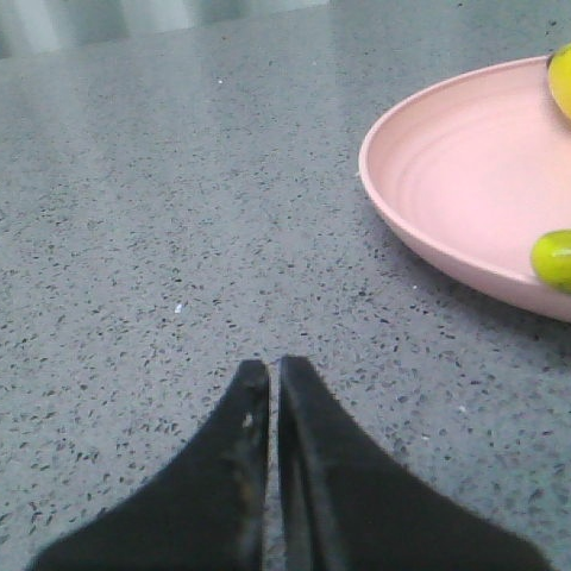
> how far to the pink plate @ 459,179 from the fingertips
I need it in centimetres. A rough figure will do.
19 centimetres in a straight line.
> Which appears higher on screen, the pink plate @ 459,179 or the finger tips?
In the camera image, the pink plate @ 459,179 appears higher than the finger tips.
